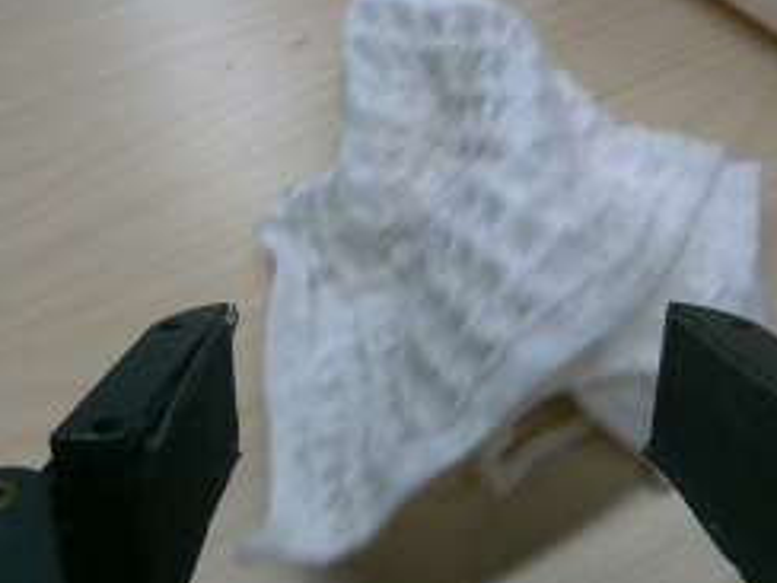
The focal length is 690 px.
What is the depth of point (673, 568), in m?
0.152
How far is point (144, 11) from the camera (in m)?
0.335
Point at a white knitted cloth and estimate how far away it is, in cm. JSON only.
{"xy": [542, 269], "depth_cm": 16.0}
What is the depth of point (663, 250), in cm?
17.0
